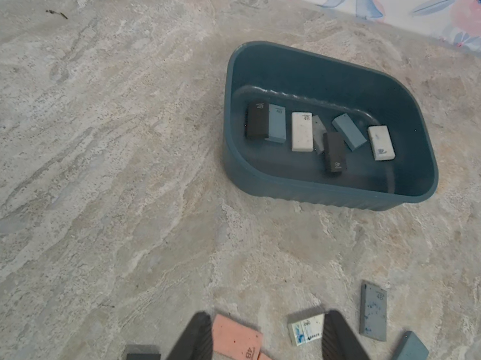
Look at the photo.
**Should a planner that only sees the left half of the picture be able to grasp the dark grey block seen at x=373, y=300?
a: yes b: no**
b

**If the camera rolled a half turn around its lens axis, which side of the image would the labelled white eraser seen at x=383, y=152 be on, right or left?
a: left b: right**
a

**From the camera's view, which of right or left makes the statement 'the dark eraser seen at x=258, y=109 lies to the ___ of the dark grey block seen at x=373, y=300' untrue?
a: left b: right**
b

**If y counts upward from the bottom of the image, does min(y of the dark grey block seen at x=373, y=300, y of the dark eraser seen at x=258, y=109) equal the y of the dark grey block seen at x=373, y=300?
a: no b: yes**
b

